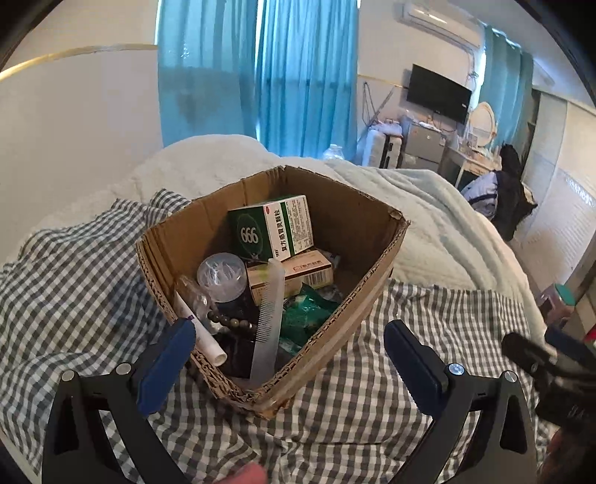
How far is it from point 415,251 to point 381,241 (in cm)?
18.2

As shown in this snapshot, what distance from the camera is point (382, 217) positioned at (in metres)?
0.291

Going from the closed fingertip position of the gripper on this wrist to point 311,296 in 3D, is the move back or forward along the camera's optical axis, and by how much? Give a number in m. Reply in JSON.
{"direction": "forward", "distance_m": 0.137}

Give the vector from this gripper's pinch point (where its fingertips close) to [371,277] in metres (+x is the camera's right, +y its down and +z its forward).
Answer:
(0.078, -0.010, 0.081)

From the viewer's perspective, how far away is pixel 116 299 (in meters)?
0.290

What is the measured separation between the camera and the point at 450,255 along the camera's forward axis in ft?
1.426

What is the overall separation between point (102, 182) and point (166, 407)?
0.669 m

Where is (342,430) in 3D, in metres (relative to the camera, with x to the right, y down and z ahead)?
(0.058, 0.205, 0.198)

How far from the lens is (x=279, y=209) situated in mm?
294

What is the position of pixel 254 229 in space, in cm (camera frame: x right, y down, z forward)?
(-5.0, -3.2, 30.3)

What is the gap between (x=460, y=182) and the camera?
166.5 cm

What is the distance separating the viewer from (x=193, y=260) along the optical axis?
1.032 feet

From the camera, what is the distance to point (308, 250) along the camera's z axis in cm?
33.3

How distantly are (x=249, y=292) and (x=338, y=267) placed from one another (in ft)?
0.538

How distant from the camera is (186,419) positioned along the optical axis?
0.188m

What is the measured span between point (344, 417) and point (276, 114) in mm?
2362

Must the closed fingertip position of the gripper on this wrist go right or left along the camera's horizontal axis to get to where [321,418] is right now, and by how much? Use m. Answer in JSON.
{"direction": "right", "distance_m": 0.035}

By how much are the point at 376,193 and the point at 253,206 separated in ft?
1.505

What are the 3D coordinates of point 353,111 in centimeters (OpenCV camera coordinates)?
(60.2, -137.6, 184.6)

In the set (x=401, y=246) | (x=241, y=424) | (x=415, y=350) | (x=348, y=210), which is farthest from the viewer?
(x=401, y=246)

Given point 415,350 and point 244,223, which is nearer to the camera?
point 415,350

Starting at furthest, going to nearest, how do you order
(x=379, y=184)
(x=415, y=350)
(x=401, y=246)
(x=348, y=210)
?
(x=379, y=184) > (x=401, y=246) > (x=348, y=210) > (x=415, y=350)

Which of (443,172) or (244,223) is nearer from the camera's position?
(244,223)

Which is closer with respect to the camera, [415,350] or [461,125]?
[415,350]

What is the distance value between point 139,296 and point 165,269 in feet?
0.324

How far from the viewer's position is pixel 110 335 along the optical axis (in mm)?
248

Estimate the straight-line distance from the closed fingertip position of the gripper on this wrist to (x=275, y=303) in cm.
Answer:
12.8
